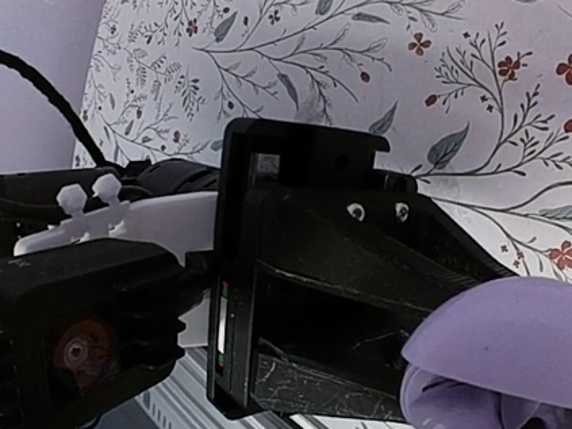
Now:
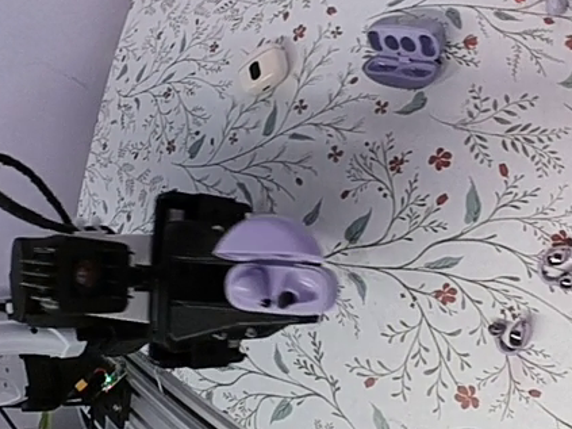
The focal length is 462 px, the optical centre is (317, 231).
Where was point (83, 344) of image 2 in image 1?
hidden
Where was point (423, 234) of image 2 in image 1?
[542, 170]
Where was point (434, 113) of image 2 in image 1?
[567, 5]
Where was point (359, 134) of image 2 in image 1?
[455, 21]
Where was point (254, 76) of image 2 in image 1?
out of view
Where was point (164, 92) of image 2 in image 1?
out of view
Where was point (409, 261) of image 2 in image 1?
[517, 204]
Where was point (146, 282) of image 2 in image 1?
moved
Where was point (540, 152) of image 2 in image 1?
out of view
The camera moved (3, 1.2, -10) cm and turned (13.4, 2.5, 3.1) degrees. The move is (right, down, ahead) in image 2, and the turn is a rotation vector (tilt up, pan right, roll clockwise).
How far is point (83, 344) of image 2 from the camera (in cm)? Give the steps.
Same point in image 1: hidden, so can't triangulate
Estimated depth ≈ 33.3 cm
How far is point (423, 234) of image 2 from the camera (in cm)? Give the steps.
Same point in image 1: (542, 170)
Lens distortion: too large to triangulate
Estimated depth ≈ 32.5 cm
